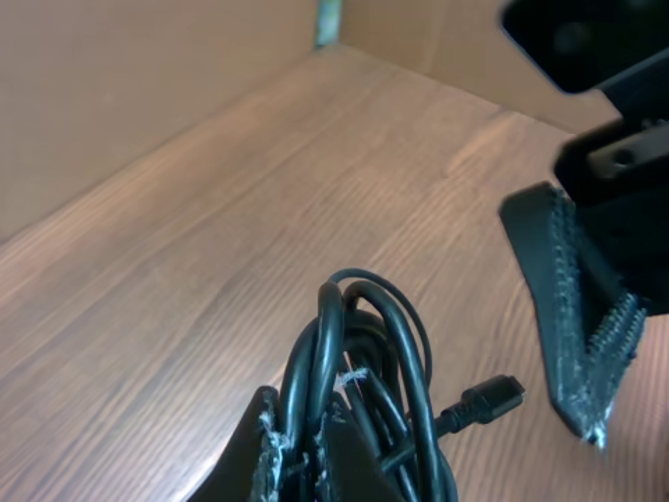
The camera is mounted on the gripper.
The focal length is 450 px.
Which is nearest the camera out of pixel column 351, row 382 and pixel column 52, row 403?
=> Pixel column 351, row 382.
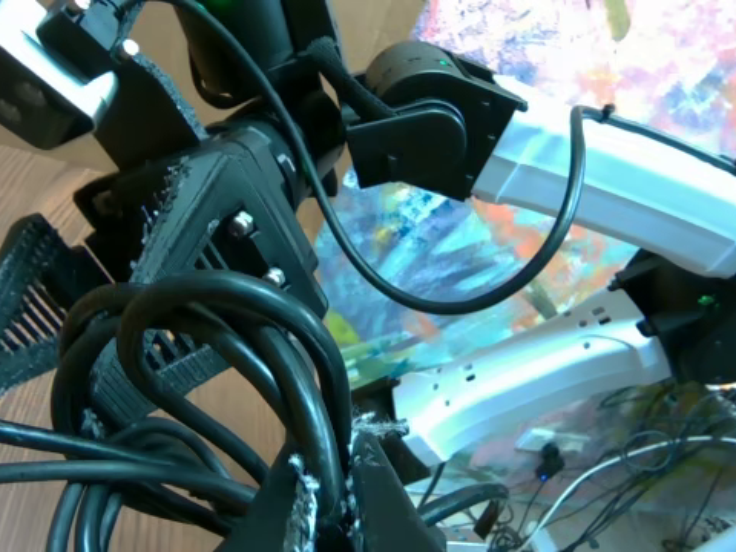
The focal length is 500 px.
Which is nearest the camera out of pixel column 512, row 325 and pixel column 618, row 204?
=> Pixel column 618, row 204.
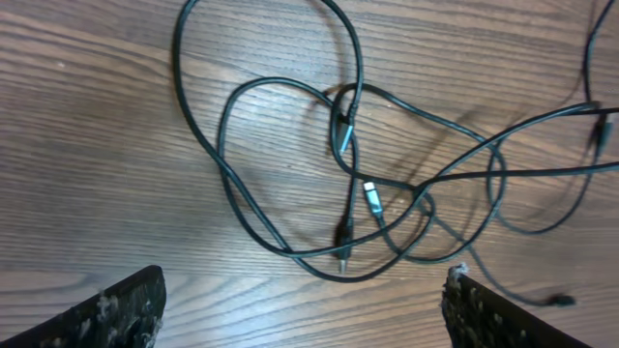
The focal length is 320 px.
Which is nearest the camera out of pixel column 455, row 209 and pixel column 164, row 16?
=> Pixel column 164, row 16.
